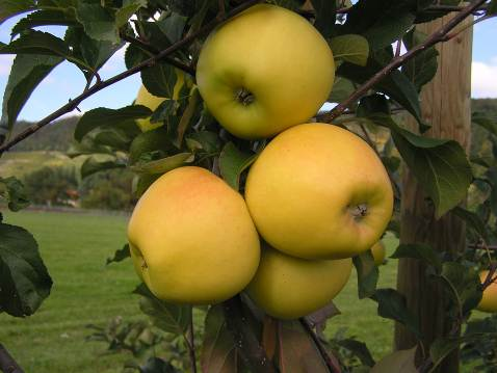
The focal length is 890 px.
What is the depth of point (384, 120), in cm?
52.8
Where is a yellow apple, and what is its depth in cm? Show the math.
Pixel: (319, 193)
Endpoints: (249, 171), (391, 214)
Size in the image = sqrt((391 - 249)^2 + (214 - 171)^2) = 148 px
Physical size ≈ 7.9 cm
Depth = focal length * physical size / size in the image = 890 * 7.9 / 148 = 47.5 cm
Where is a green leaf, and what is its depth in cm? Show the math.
Pixel: (433, 164)
Endpoints: (385, 115), (464, 197)
Size in the image = sqrt((464 - 385)^2 + (197 - 115)^2) = 114 px
Physical size ≈ 6.7 cm
Depth = focal length * physical size / size in the image = 890 * 6.7 / 114 = 52.3 cm
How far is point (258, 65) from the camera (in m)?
0.474
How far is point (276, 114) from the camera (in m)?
0.490
